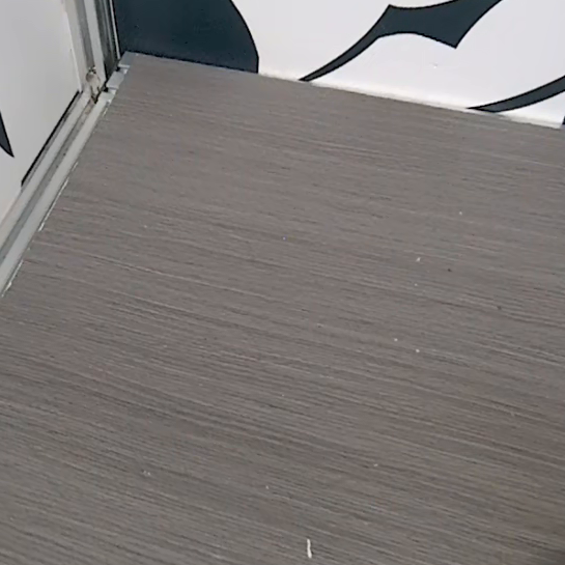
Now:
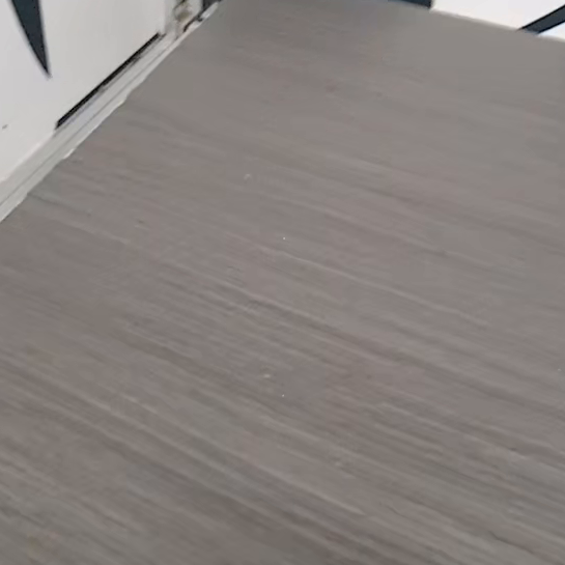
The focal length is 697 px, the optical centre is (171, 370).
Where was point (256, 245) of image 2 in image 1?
[153, 267]
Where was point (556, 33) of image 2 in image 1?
[328, 80]
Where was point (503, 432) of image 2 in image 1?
[278, 355]
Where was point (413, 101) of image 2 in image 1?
[240, 148]
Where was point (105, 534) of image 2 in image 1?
[96, 434]
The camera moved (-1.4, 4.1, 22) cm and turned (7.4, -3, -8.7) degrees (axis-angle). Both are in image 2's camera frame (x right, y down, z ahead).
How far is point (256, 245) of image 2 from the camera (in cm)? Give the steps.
Same point in image 1: (153, 267)
Lens distortion: small, but non-square pixels can throw off triangulation
Depth by eye ≈ 26.8 cm
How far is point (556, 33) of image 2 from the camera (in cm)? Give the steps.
Same point in image 1: (328, 80)
Lens distortion: small, but non-square pixels can throw off triangulation
Depth by eye ≈ 38.1 cm
